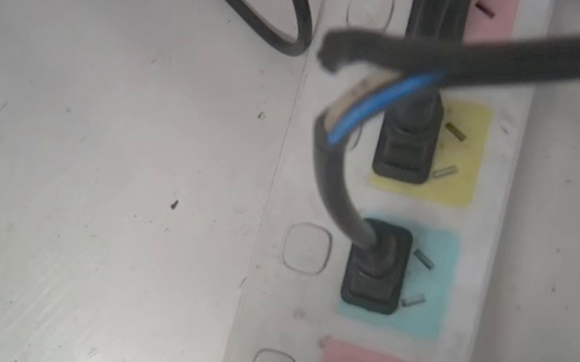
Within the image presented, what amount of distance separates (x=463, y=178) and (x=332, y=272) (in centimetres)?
5.3

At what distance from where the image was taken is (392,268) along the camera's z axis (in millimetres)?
166

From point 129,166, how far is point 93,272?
4.7 centimetres

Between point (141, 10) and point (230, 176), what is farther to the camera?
point (141, 10)

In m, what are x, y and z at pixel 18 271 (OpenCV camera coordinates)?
(-0.122, 0.038, 0.210)

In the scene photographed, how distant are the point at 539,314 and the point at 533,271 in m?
0.01

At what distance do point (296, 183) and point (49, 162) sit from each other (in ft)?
0.39

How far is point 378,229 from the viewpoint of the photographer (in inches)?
6.67

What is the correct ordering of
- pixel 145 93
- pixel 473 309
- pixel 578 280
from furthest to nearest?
pixel 145 93 > pixel 578 280 > pixel 473 309

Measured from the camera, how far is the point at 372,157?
0.18 m

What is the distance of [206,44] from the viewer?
23.4 centimetres

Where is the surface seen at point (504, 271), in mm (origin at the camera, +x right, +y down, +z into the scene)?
(80, 33, 198)

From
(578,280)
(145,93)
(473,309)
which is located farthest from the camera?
(145,93)

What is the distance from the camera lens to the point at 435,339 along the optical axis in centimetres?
16.7

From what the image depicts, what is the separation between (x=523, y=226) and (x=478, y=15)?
0.244 ft

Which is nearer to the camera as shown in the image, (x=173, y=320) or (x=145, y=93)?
(x=173, y=320)

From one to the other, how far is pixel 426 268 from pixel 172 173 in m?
0.11

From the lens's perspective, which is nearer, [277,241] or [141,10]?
[277,241]

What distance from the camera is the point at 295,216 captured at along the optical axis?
0.601ft

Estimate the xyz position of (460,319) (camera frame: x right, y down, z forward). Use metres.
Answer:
(0.055, 0.043, 0.168)

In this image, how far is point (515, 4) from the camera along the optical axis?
0.19 m

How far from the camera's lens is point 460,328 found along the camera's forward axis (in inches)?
6.59

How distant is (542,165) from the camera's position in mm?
208
